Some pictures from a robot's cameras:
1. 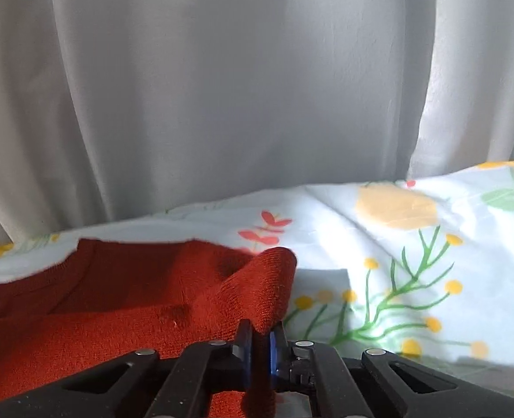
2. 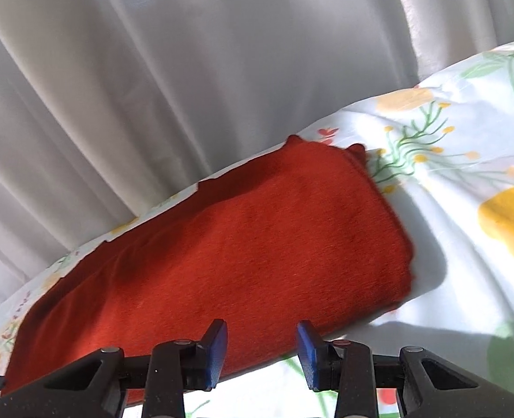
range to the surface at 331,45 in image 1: 10.3 inches
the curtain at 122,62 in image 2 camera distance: 14.2 inches
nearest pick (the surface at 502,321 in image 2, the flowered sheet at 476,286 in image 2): The surface at 502,321 in image 2
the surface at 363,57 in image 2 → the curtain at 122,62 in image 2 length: 11.9 inches
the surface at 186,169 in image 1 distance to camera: 11.5 inches
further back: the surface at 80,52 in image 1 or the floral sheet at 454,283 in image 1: The surface at 80,52 in image 1
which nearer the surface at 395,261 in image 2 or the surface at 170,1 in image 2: The surface at 395,261 in image 2
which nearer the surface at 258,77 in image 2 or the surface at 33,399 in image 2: The surface at 33,399 in image 2
